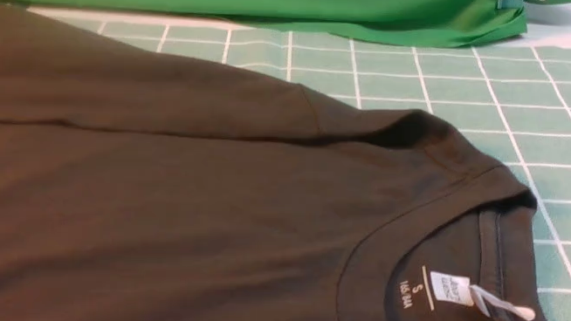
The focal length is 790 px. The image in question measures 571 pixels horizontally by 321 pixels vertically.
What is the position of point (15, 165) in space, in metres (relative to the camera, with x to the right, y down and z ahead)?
(-0.149, 0.003, 0.453)

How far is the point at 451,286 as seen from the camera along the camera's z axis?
376 mm

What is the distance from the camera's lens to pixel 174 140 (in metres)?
0.485

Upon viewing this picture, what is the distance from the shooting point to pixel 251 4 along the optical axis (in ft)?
2.122

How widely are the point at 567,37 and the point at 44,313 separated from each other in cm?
47.5

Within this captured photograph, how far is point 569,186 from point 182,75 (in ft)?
0.852

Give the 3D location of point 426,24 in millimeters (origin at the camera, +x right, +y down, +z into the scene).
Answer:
(114, -109, 643)

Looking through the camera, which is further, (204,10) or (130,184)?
(204,10)

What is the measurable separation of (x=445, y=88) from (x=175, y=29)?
22.1 cm

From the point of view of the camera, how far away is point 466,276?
383 millimetres

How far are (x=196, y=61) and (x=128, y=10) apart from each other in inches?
5.78

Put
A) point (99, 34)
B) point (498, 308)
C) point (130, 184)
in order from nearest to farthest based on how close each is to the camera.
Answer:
point (498, 308)
point (130, 184)
point (99, 34)

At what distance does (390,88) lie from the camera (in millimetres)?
566

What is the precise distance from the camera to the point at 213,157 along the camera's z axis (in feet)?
1.536

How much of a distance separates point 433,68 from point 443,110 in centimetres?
6.7

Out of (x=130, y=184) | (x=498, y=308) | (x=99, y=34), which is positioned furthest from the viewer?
(x=99, y=34)

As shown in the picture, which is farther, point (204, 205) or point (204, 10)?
point (204, 10)

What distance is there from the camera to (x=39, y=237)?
40.0 centimetres

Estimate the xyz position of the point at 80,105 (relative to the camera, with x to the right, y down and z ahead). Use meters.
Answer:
(-0.127, -0.034, 0.509)

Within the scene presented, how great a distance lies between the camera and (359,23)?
0.649m

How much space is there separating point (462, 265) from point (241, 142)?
162mm

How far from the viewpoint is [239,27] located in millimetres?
650

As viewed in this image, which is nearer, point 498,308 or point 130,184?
point 498,308
